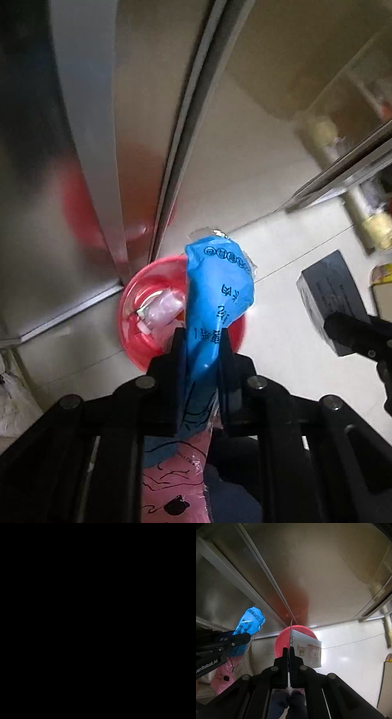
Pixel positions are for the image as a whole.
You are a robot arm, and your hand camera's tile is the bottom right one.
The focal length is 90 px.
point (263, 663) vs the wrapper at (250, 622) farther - point (263, 663)
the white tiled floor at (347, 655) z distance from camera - 22.5 inches
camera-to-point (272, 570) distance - 7.0 inches
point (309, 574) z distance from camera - 8.3 inches
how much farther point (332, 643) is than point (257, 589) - 16.2 inches
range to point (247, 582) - 7.3 inches
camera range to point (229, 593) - 7.5 inches
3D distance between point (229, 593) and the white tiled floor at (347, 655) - 29.9 inches
